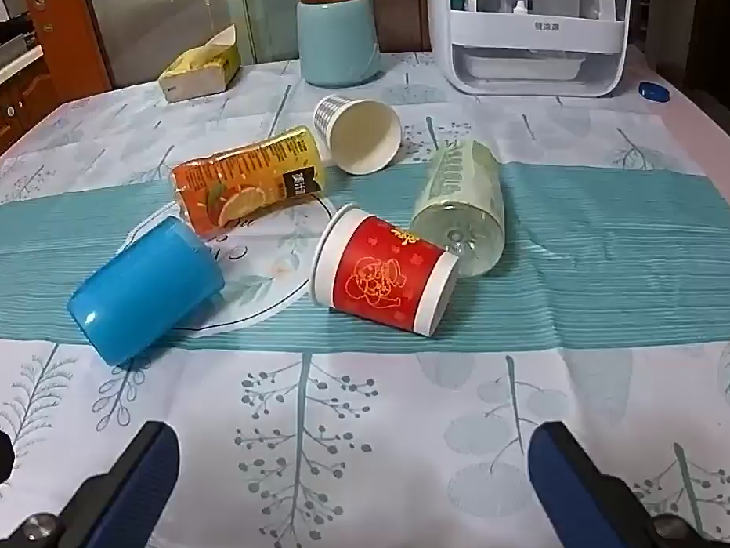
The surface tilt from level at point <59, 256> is 0°.
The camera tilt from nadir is 47°.
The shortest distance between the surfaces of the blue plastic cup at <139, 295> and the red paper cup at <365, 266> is 2.6 in.
